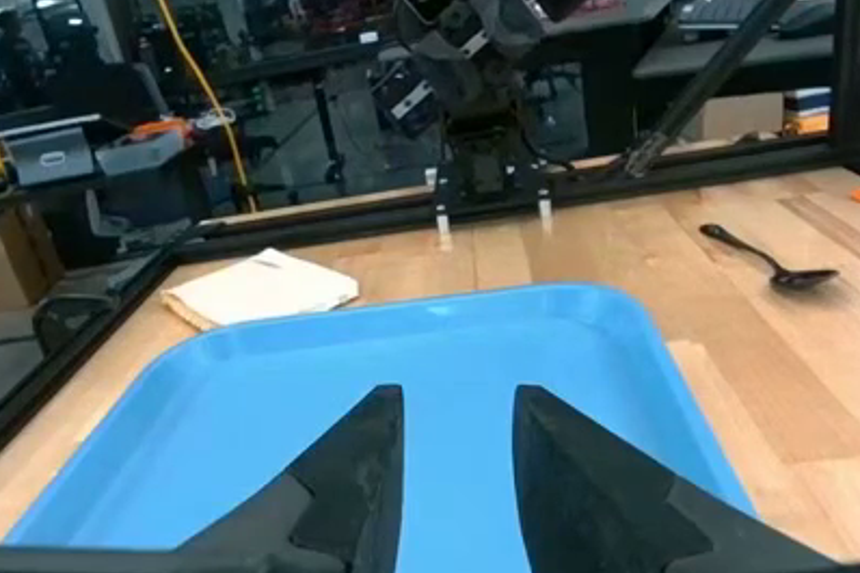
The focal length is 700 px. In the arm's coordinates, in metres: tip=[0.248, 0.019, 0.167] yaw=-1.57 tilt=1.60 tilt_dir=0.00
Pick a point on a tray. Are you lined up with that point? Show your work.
Tray: at (243, 394)
Where the gripper would land if lowered vertically: below the image
Offset right in the image ≈ -0.144 m
Offset up in the image ≈ 0.351 m
Image right, in the arm's axes = (cos(yaw), sin(yaw)) = (cos(-1.57), sin(-1.57)) = (0.001, -1.000)
Image up, in the arm's axes = (-sin(yaw), cos(yaw)) = (1.000, 0.001)
Move = offset right × image right + offset up × image up = -0.144 × (0.001, -1.000) + 0.351 × (1.000, 0.001) = (0.351, 0.144) m
Goal = tip + move = (0.248, 0.019) + (0.351, 0.144) = (0.599, 0.163) m
Length of the move = √(0.351² + 0.144²) = 0.379 m
Lined up (within 0.02 m)? 0.379 ≥ 0.02, so no
